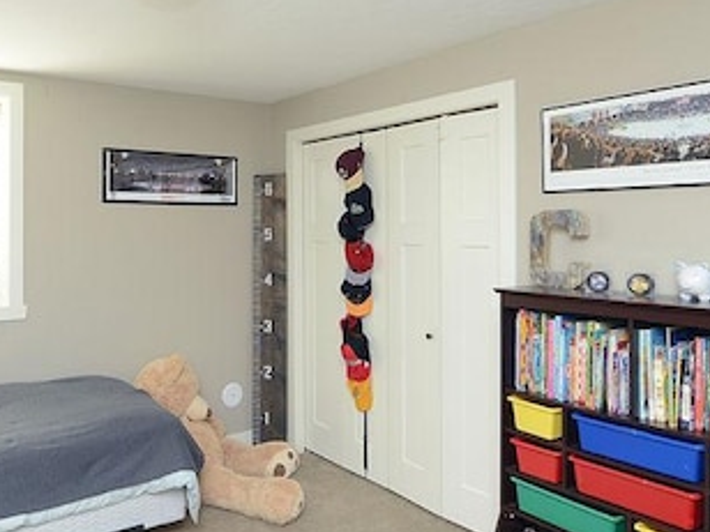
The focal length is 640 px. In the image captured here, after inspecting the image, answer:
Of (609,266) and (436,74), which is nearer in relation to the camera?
(609,266)

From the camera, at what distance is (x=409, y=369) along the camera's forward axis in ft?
12.2

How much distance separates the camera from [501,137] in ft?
10.2

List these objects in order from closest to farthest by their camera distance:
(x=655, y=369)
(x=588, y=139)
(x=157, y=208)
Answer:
(x=655, y=369)
(x=588, y=139)
(x=157, y=208)

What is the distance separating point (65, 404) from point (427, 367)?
1895mm

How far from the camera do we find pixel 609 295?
2.59m

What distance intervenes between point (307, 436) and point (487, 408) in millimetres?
1504

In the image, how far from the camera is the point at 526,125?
3021mm

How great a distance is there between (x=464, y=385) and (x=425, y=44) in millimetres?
1693

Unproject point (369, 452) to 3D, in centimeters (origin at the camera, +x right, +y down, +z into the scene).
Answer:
(5, 110, 396)

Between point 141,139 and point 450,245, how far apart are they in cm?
197

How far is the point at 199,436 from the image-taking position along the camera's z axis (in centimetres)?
362

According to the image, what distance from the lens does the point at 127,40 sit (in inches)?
111

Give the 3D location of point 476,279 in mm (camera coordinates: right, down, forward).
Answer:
(547, 56, 3296)

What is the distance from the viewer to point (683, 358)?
2.36 metres

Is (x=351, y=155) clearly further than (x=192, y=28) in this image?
Yes

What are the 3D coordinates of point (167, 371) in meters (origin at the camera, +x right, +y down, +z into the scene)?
(-1.12, 0.62, 3.67)

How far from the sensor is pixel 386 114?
3607 mm

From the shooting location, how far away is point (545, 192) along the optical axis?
9.79 ft

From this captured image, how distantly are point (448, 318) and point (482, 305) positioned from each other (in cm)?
23

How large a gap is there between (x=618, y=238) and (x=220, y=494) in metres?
2.23

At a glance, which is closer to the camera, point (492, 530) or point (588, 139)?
point (588, 139)

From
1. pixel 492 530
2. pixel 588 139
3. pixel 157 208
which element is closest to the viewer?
pixel 588 139
